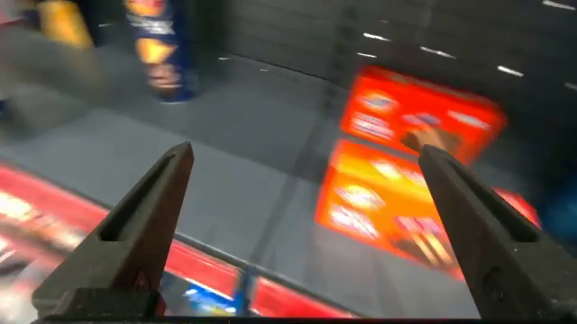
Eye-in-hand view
1. Depth-wise, which is further back, the spot at 79,68 or the red strip at 270,292?
(A) the spot at 79,68
(B) the red strip at 270,292
(A)
2. What's the distance to the spot at 416,38 from the camera position?
(A) 0.354 metres
(B) 1.571 metres
(C) 0.746 metres
(A)
3. Find the distance between the spot at 53,50 and the camera.
(A) 0.517 metres
(B) 0.756 metres
(A)
4. Is the spot at 134,57 nearer than 0.8 metres to the camera or not?
(A) Yes
(B) No
(A)
5. How far does the spot at 538,212 lie from the point of view of this shot?
(A) 0.370 metres
(B) 0.947 metres
(C) 1.517 metres
(D) 0.592 metres
(A)
6. is the spot at 221,243 nearer to camera compared to the spot at 134,220
(A) Yes
(B) No
(B)
7. Measure the spot at 53,50 to the spot at 134,57, straight line.
(A) 0.092 metres
(B) 0.145 metres
(B)
